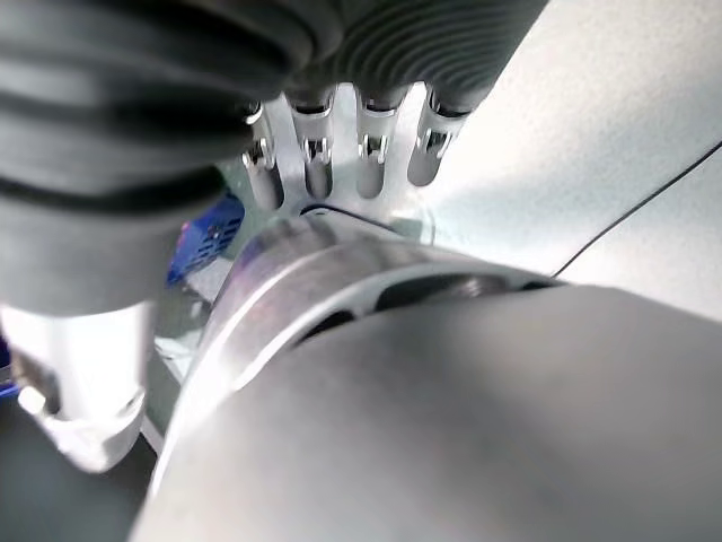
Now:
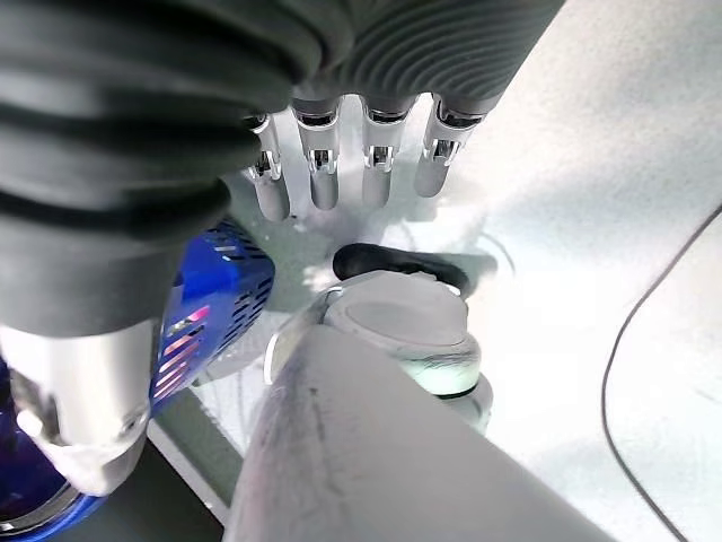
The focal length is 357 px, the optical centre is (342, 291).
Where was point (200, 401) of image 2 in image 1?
hidden
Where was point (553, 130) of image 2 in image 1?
[501, 140]
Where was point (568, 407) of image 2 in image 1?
hidden
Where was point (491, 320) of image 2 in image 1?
hidden
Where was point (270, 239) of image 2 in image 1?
[242, 188]
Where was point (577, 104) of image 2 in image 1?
[523, 122]
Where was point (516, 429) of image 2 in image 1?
hidden
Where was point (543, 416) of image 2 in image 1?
hidden
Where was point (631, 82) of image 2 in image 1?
[567, 114]
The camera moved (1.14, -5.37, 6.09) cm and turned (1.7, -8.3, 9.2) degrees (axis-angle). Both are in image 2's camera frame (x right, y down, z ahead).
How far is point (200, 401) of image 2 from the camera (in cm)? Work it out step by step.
Match in image 1: hidden, so can't triangulate
Depth ≈ 66.2 cm
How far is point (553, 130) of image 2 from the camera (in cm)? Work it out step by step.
Match in image 1: (501, 140)
Lens distortion: small
With the camera's turn undone = (501, 140) rotated by (-1.7, 8.3, -9.2) degrees = (537, 113)
Parallax in y = 113 - 130 = -17 px
Pixels from centre = 113 - 291 = -178 px
Depth = (focal length * move down - pixels from centre * move ahead) / parallax = (357 * (-5.37) - (-178) * 6.09) / (-17) = (-1917.09 - (-1084.02)) / (-17) = -833.07 / (-17) = 49.0 cm
